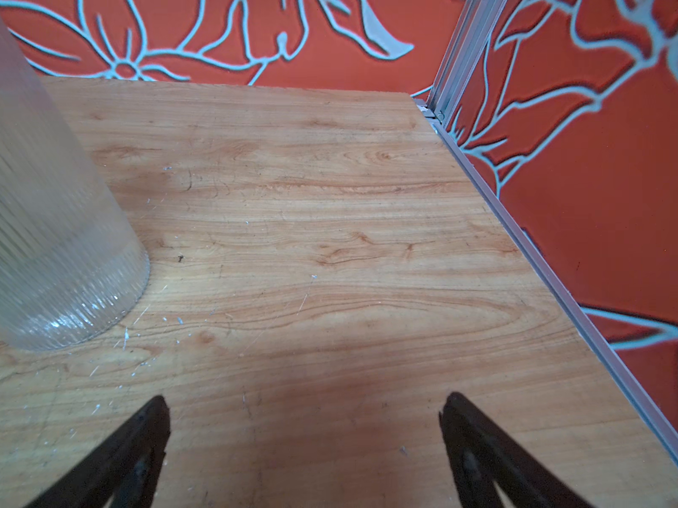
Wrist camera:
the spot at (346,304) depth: 20.4 centimetres
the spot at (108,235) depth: 14.6 centimetres
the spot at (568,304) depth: 31.0 centimetres
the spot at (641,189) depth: 26.2 centimetres
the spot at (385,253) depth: 23.9 centimetres
